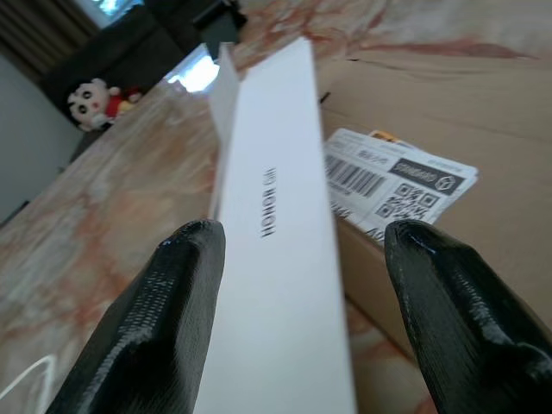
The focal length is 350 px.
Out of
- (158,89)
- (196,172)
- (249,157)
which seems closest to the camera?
(249,157)

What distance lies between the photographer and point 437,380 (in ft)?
0.240

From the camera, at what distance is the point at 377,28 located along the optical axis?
32.0 cm

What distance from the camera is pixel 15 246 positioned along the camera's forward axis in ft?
2.013

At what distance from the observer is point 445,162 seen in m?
0.165

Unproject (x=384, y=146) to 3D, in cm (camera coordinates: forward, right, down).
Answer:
(19.7, 6.0, -3.4)

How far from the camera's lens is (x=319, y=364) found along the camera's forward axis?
0.311 ft

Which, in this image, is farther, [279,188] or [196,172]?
[196,172]

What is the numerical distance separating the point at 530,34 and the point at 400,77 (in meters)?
0.073

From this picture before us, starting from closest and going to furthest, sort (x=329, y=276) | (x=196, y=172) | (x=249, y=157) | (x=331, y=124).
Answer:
(x=329, y=276) → (x=249, y=157) → (x=331, y=124) → (x=196, y=172)

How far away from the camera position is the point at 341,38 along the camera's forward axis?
0.349 meters

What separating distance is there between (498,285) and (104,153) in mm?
705

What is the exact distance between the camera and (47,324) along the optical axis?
33.6 centimetres

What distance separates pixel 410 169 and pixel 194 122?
34.6 cm

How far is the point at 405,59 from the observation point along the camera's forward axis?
0.250m

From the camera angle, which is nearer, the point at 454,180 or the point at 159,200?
the point at 454,180

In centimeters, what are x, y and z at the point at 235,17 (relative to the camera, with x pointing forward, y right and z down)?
(60.9, -7.3, -32.8)

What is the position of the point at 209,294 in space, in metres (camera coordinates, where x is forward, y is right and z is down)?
(0.083, -0.016, 0.021)

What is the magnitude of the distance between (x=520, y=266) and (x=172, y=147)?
406 mm

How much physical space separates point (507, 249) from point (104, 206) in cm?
45.5

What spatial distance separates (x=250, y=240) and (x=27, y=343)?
0.313 m

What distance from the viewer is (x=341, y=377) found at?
0.294ft
